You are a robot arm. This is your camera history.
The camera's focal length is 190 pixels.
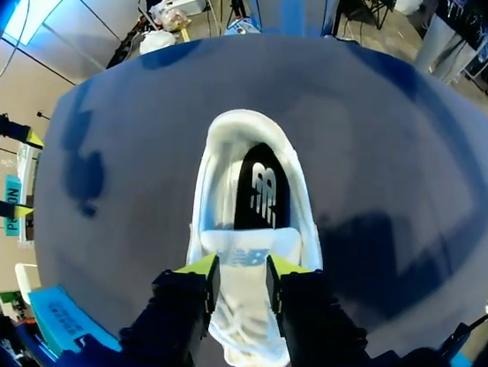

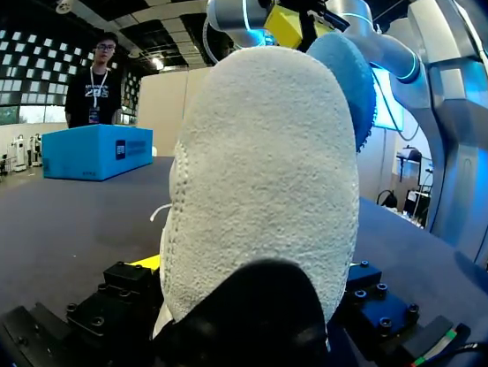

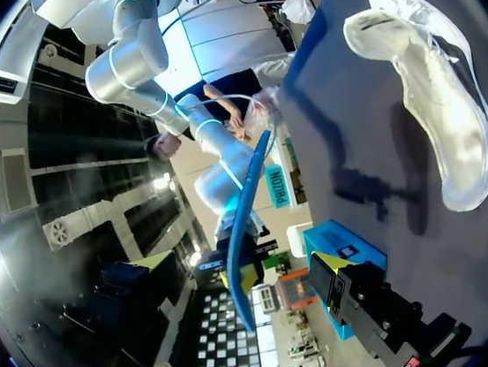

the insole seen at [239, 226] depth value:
171 mm
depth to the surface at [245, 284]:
213 mm
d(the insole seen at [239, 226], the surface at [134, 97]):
407 mm
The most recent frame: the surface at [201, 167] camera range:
2262 mm
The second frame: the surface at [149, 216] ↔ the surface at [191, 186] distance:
201 mm
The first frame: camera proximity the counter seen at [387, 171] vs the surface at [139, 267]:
The counter seen at [387, 171]
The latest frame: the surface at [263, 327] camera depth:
5268 mm
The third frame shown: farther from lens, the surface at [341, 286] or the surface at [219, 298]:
The surface at [219, 298]
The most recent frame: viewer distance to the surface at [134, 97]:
359 mm
